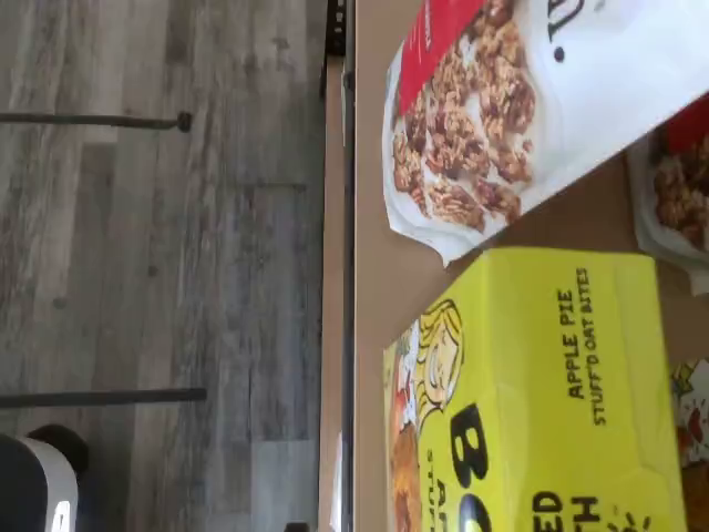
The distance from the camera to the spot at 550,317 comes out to 17 centimetres.
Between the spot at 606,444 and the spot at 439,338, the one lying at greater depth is the spot at 439,338.
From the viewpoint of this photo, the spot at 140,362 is 102 centimetres away.
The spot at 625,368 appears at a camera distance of 17 centimetres.
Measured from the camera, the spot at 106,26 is 119 centimetres away.
